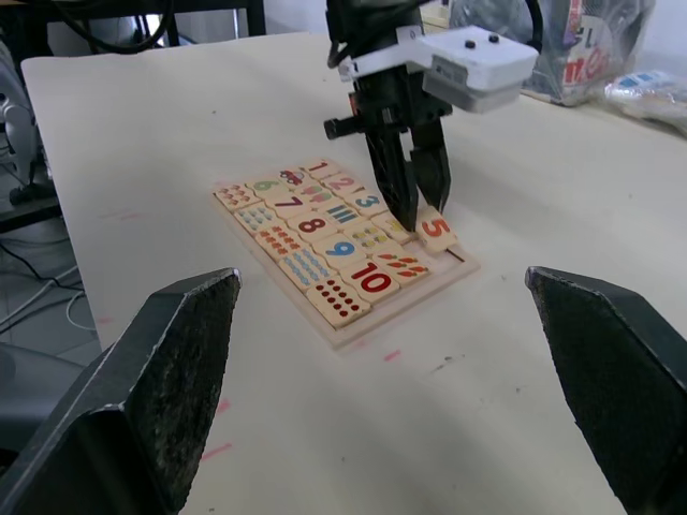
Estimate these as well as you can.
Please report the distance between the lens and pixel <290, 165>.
16.0 inches
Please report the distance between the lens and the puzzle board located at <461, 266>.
11.6 inches
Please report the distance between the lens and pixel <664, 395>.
2.4 inches
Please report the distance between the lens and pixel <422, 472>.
7.3 inches
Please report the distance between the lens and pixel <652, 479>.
2.5 inches
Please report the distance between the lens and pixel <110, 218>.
13.1 inches
